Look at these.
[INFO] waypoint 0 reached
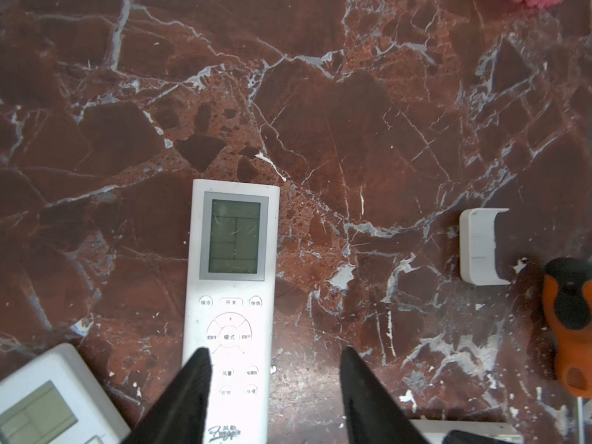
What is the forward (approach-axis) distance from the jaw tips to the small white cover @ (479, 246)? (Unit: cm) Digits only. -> 10.5
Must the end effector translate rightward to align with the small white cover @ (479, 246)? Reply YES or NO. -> YES
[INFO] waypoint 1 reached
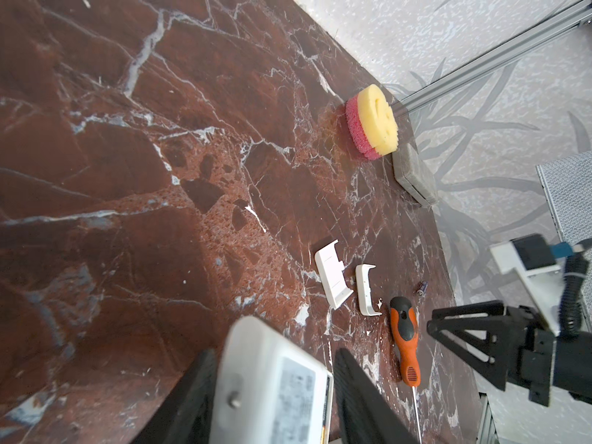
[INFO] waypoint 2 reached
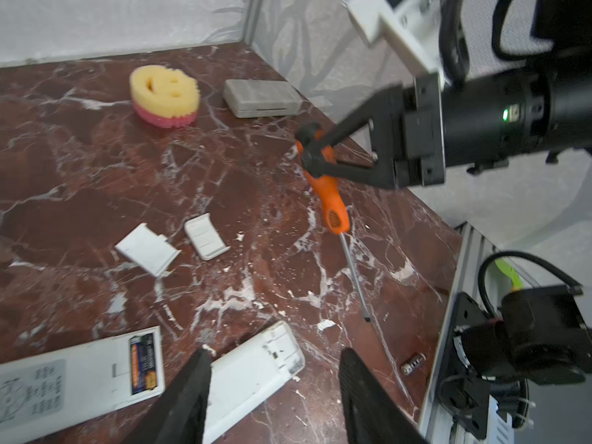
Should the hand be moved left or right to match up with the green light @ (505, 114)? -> right
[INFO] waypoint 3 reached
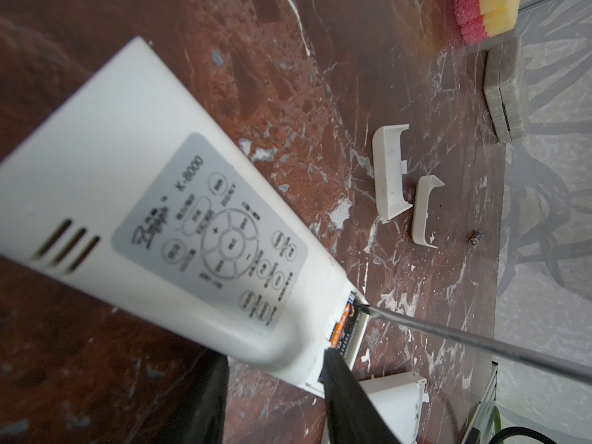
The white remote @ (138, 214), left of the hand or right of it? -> left
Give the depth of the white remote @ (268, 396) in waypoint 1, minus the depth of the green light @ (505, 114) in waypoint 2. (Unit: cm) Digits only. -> -7.1
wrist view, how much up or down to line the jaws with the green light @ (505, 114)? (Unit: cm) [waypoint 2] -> up: 7.4
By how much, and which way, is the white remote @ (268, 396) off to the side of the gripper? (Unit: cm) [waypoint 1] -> left: 0.2
